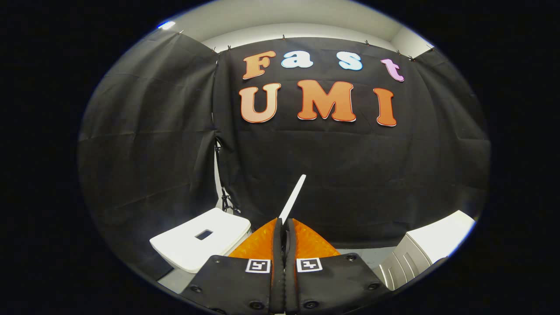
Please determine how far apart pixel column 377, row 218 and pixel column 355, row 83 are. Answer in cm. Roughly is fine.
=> About 121 centimeters, straight-line.
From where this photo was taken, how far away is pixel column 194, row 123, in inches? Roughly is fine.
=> About 40 inches.
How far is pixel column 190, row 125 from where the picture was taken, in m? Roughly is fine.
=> Somewhere near 0.97 meters.
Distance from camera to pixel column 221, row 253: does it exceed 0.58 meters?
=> No.
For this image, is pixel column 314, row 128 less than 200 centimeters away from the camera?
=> Yes.
